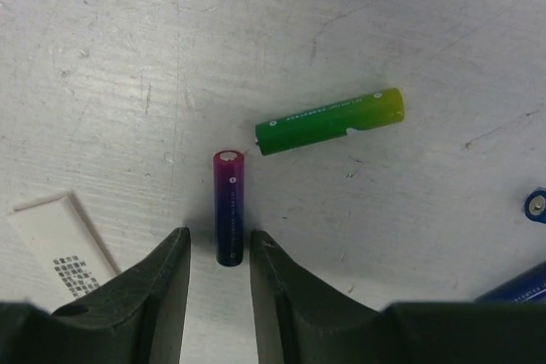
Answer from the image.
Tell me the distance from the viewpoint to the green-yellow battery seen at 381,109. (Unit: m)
0.112m
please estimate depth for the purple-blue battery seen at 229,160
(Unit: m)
0.127m
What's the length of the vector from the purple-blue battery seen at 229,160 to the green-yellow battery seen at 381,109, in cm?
4.8cm
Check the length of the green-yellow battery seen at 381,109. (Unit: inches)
1.7in
